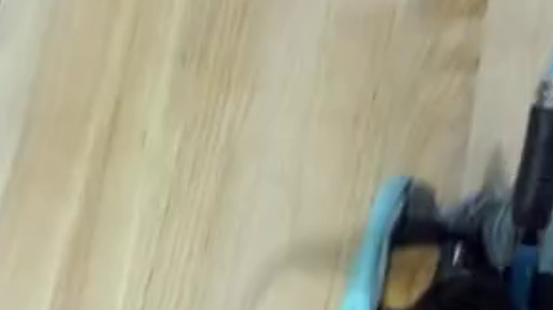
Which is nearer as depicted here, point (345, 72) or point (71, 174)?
point (345, 72)

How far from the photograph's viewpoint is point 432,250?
1.091 feet

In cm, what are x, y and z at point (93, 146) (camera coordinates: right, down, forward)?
(-10.9, -0.4, 43.8)

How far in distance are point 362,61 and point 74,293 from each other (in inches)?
8.49

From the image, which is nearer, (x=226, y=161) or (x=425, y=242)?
(x=425, y=242)

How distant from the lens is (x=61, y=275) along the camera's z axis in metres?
0.42

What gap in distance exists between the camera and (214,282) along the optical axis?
0.39 meters

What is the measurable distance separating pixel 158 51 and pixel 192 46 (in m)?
0.02

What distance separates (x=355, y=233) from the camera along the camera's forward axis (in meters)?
0.38

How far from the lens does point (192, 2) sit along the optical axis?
0.45 meters

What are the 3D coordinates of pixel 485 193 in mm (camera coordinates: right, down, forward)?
(107, 19, 345)

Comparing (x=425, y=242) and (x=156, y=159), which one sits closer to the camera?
(x=425, y=242)

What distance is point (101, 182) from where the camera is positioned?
1.410 ft

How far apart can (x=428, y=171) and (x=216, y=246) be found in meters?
0.13

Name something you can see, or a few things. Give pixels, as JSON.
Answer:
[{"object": "pen", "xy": [542, 144]}]

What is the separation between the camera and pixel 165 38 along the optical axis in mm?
445

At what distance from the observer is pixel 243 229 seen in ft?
1.30

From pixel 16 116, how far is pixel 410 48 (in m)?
0.25
